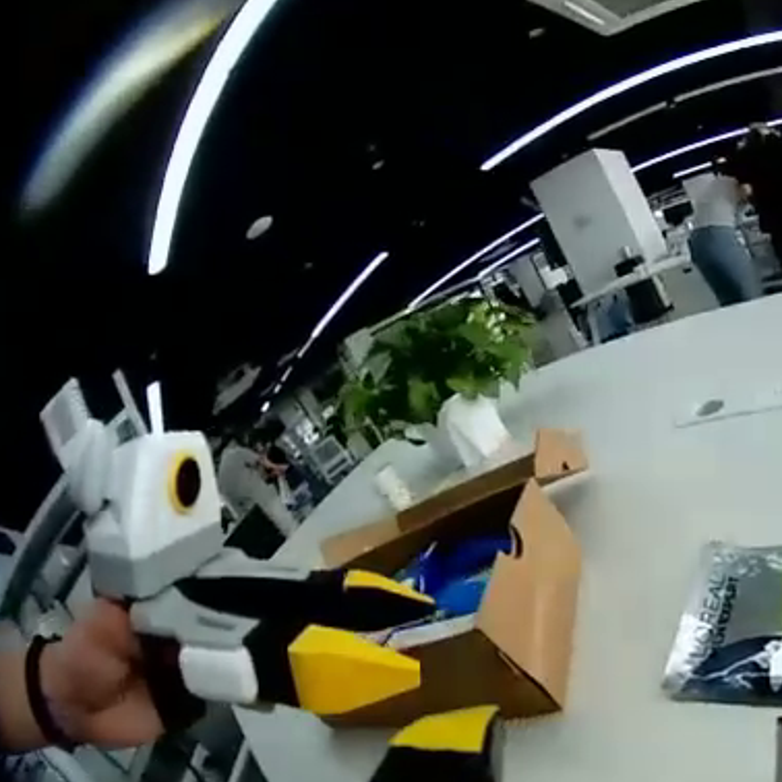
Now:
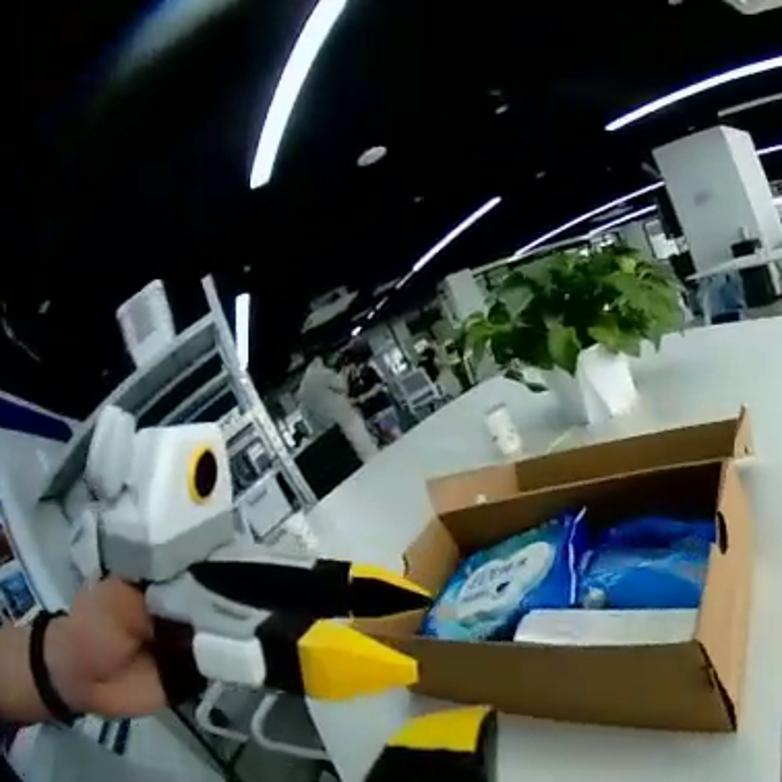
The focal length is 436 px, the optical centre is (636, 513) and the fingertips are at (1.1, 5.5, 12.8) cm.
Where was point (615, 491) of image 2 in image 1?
[456, 524]
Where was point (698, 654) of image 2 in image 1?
[482, 640]
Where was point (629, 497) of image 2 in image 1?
[468, 527]
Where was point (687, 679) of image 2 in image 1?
[482, 663]
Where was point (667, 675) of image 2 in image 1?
[466, 662]
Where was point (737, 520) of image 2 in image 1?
[537, 529]
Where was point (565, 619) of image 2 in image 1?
[413, 634]
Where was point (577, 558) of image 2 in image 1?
[427, 585]
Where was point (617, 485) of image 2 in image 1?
[454, 518]
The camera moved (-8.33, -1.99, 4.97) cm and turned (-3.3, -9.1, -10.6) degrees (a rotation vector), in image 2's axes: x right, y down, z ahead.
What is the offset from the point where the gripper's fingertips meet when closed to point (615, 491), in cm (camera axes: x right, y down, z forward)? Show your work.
Match in image 1: (456, 524)
Lens distortion: too large to triangulate
Depth ≈ 32.7 cm
Right of the camera = (x − centre x) × depth / focal length = (615 − 636) × 32.7 / 436 = -1.6 cm
Down from the camera = (y − centre y) × depth / focal length = (491 − 513) × 32.7 / 436 = -1.7 cm
Offset = (right, down, depth) − fingertips = (-1.6, -1.7, 32.7) − (1.1, 5.5, 12.8) = (-2.7, -7.2, 19.9) cm
Between the fingers? no
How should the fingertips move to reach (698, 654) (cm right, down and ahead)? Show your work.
Match in image 1: (482, 640)
Lens distortion: too large to triangulate
Depth ≈ 18.2 cm
Right of the camera ≈ 2.7 cm
Down from the camera ≈ 6.1 cm
Offset = (right, down, depth) − fingertips = (2.7, 6.1, 18.2) − (1.1, 5.5, 12.8) = (1.6, 0.6, 5.4) cm
Between the fingers? no
